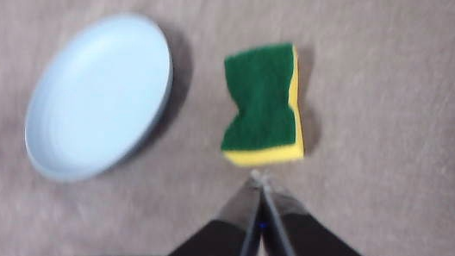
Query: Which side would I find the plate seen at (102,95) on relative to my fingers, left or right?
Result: left
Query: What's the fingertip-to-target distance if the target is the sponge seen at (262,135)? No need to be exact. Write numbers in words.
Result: eighteen centimetres
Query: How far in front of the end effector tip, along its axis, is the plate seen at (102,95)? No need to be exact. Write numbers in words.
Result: thirty-one centimetres
